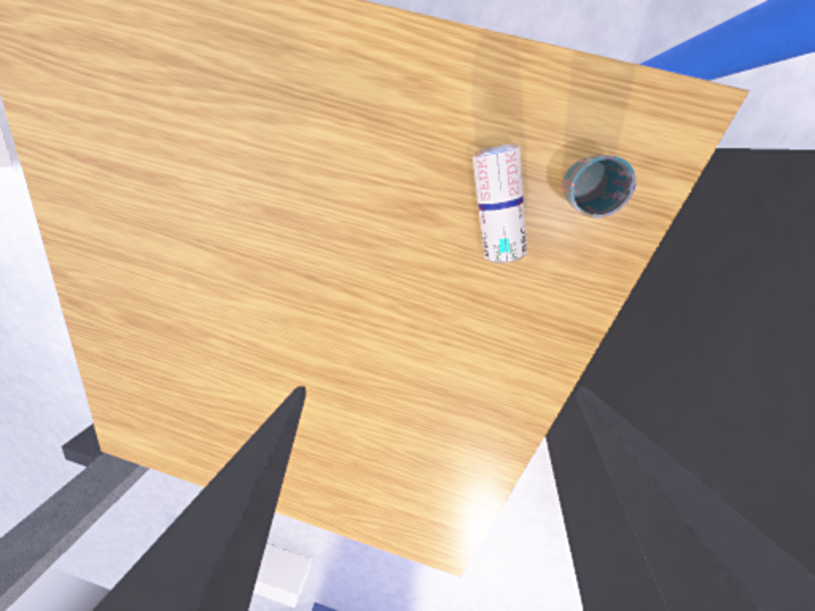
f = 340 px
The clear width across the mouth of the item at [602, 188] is 55 mm.
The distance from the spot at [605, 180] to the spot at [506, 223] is 128 mm.
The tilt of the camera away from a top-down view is 28°.
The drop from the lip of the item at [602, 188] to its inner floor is 61 mm.
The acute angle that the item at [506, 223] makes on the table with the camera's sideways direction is 78°.
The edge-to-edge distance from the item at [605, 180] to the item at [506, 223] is 44 mm.
